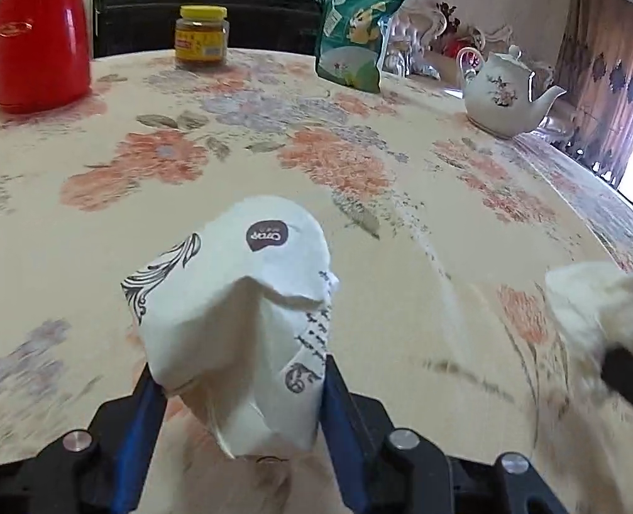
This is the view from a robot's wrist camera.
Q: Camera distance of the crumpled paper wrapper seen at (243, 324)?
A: 103 millimetres.
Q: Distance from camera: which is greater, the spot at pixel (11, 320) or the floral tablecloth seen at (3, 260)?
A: The floral tablecloth seen at (3, 260).
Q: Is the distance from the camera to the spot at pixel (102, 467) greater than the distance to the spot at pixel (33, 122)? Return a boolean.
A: False
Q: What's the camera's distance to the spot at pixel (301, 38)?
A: 2243 millimetres.
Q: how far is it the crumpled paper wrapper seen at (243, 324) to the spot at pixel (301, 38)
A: 2576 millimetres.
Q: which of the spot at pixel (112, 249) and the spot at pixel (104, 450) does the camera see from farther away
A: The spot at pixel (112, 249).
